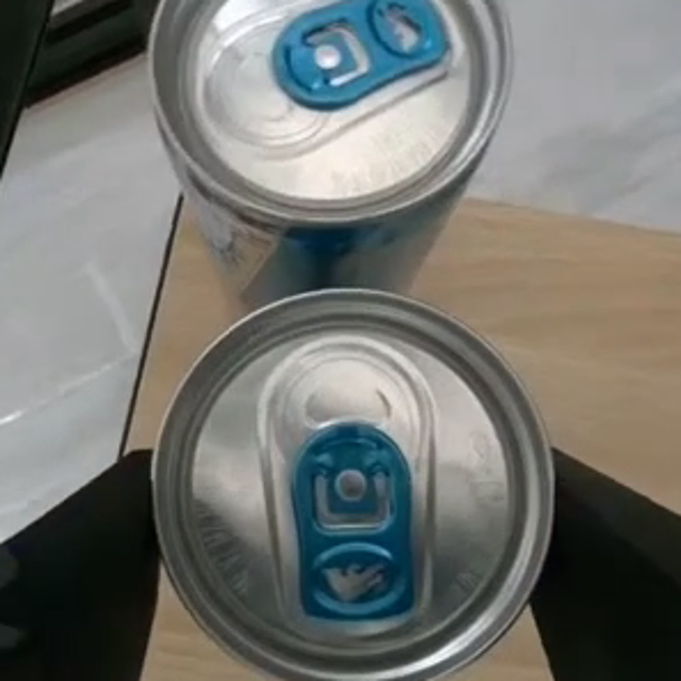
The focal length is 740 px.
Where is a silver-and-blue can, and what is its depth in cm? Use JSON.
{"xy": [331, 42], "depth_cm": 10.5}
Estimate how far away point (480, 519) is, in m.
0.09
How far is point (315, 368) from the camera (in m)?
0.09
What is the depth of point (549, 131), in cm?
28.4
